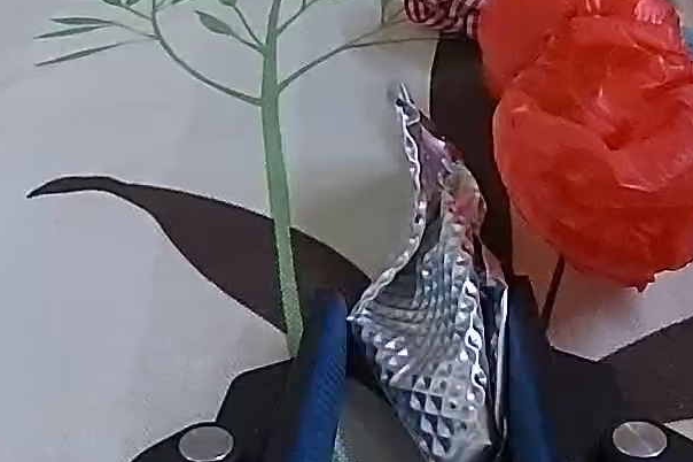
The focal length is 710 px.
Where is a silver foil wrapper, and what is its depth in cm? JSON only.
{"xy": [431, 318], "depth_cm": 11.3}
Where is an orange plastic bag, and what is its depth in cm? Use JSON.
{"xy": [616, 143], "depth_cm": 11.0}
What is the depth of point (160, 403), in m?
0.115
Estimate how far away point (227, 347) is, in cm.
12.5
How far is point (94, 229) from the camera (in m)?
0.149
